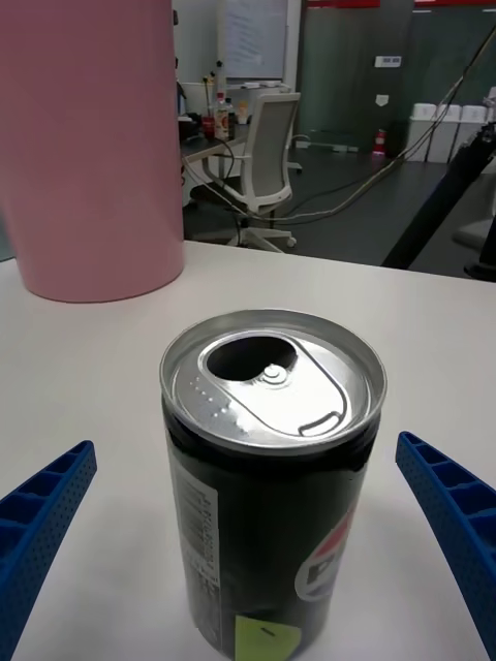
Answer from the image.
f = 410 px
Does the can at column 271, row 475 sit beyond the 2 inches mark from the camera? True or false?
True
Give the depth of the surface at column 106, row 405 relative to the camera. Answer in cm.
The camera is 23.3 centimeters from the surface at column 106, row 405.
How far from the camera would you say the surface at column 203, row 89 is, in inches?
Around 95.7 inches.
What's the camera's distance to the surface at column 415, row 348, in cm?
The depth is 28.5 centimeters.
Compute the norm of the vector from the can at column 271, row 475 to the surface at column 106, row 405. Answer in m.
It comes to 0.177 meters.
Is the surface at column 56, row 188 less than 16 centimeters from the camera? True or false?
False
